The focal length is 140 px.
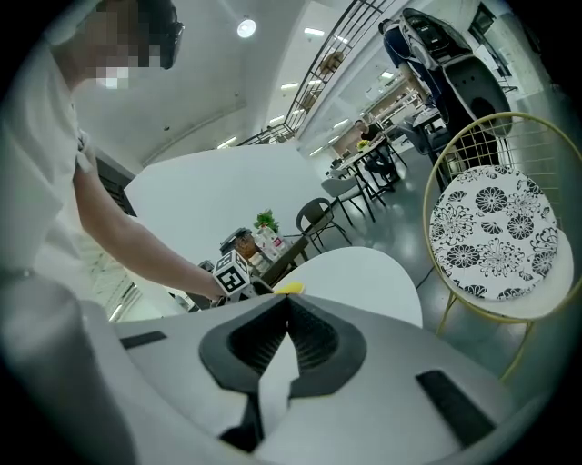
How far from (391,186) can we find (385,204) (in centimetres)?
39.3

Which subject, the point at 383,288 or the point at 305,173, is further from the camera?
the point at 305,173

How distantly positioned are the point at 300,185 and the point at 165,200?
119.66 inches

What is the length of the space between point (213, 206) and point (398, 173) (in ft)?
12.070

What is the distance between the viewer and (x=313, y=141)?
18.240 ft

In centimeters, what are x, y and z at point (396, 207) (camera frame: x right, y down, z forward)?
(133.5, -27.5, 146.9)

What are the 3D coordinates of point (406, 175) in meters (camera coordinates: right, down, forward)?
(1.962, -0.914, 1.849)

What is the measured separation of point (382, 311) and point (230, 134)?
7.948 m

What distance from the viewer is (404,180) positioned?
5.887 ft

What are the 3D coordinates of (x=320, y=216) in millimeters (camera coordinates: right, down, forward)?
(430, -184, 1949)

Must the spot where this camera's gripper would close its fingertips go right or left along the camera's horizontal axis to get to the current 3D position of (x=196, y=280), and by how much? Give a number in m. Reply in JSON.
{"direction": "left", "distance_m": 0.215}

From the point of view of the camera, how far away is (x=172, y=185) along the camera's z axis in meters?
2.298

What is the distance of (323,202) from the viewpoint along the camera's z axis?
1.793 m

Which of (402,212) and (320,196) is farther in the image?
(320,196)

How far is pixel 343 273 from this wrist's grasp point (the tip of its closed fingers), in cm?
26.9

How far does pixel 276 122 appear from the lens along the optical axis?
5933mm

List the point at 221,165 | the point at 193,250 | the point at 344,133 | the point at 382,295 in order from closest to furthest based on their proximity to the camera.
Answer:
the point at 382,295, the point at 193,250, the point at 221,165, the point at 344,133

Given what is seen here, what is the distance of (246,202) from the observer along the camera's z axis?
2.770m

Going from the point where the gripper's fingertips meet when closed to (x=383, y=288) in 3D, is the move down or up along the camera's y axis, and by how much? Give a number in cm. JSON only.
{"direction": "down", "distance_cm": 5.5}

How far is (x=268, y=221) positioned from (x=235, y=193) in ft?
6.439

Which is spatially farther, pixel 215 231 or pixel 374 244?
pixel 215 231

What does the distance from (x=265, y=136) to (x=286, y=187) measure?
10.922 ft

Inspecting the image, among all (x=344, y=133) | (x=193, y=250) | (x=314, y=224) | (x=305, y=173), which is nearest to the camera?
(x=314, y=224)

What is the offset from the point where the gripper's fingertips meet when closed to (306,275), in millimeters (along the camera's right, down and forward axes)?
(58, 104, 342)

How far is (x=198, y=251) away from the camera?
2.359 metres

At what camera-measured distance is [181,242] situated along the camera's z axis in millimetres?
2275

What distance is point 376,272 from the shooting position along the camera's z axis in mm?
251
